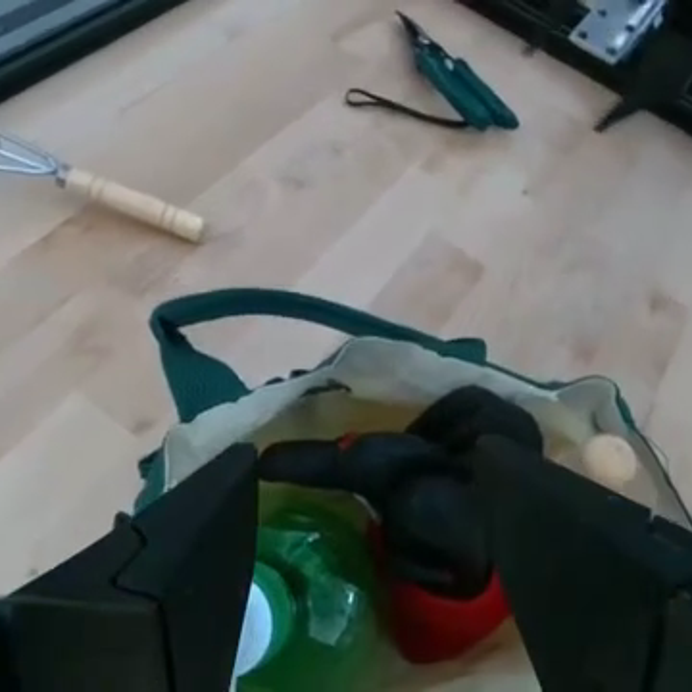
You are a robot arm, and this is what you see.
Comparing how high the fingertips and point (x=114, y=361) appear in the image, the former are lower.
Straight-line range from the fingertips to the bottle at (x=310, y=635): 0.13 m.
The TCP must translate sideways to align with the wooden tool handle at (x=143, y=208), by 0.12 m to the left.
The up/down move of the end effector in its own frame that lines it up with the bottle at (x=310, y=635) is 0.11 m down.
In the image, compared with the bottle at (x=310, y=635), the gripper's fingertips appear higher.
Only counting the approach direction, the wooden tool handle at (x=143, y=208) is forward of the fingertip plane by 0.31 m.
